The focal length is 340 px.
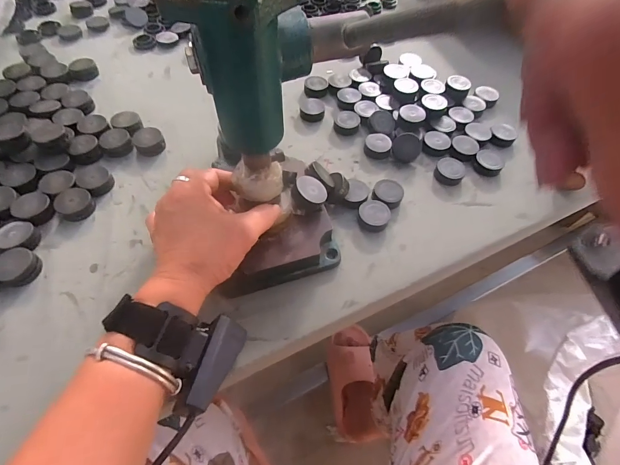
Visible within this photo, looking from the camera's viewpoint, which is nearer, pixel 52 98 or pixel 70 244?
pixel 70 244

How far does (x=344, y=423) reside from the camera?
2.336 feet

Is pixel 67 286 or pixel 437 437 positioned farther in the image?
pixel 437 437

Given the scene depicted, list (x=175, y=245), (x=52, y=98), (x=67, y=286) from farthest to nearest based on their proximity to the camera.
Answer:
(x=52, y=98) > (x=67, y=286) > (x=175, y=245)

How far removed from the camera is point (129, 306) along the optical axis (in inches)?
8.49

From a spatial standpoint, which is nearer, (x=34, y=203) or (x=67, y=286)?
(x=67, y=286)

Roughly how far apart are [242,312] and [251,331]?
0.067ft

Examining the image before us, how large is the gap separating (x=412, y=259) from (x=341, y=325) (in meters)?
0.097

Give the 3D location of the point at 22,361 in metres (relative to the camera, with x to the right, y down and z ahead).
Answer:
(-0.232, 0.105, 0.273)

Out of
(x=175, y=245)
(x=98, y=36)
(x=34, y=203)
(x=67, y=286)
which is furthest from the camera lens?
(x=98, y=36)

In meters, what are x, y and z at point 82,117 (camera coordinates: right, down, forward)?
(-0.277, -0.141, 0.412)

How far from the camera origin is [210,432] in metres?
0.363

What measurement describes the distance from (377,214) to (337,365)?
0.482 metres

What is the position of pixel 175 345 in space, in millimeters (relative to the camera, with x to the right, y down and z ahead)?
(-86, 72, 216)

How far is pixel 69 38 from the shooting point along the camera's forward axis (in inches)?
20.48

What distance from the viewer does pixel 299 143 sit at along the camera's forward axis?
42.5 centimetres

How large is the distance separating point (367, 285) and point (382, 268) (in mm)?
25

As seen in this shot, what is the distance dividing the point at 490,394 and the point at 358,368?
37.6cm

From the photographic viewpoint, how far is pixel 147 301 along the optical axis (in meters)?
0.217

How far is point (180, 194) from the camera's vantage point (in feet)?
0.819

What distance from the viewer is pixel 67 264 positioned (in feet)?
1.050

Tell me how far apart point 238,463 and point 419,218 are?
33.4 centimetres

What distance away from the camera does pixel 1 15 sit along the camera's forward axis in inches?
15.99
